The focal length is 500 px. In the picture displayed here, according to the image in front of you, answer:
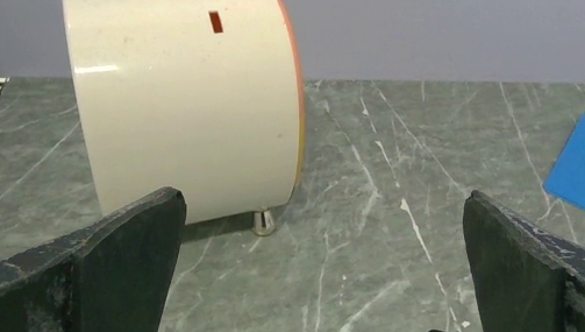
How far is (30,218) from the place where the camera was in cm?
54.9

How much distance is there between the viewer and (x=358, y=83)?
809 millimetres

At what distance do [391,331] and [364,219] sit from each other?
143mm

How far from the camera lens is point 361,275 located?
0.525 metres

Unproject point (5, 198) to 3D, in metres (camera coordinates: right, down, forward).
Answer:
(-0.303, 0.033, 0.566)

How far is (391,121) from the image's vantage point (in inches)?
29.04

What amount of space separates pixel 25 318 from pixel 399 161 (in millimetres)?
619

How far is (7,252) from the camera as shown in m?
0.515

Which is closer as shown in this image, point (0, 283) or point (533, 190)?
point (0, 283)

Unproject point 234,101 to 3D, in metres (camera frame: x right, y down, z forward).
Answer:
(-0.045, -0.051, 0.404)

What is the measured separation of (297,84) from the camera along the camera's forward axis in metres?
0.414

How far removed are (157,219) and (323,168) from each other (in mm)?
519

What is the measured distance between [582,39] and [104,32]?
0.794m

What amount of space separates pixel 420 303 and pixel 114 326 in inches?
17.30

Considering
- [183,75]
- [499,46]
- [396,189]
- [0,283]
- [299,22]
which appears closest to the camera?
[0,283]

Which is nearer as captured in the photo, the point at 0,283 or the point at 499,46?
the point at 0,283

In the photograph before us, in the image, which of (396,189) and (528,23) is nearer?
(396,189)

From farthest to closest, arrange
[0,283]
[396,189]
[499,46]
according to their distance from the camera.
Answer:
[499,46] → [396,189] → [0,283]

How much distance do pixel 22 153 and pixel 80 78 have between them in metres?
0.304

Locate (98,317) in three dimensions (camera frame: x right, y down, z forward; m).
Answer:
(-0.038, 0.029, 0.104)

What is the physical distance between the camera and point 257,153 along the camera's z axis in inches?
17.00

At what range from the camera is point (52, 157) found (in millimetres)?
622

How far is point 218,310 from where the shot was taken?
484 mm
